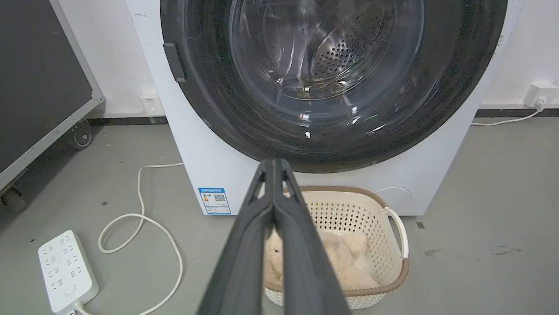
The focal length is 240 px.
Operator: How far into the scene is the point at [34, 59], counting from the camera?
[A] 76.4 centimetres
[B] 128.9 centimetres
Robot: [A]
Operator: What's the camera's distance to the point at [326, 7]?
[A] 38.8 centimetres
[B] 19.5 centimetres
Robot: [A]
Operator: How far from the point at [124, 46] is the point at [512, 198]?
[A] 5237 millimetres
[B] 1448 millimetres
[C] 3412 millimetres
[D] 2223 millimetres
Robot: [B]
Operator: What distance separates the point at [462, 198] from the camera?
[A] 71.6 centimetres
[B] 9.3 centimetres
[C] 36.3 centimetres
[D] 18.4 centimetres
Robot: [A]
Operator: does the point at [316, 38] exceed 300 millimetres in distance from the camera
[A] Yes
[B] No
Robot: [A]
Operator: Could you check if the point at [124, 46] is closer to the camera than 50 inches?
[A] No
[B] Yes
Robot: [B]
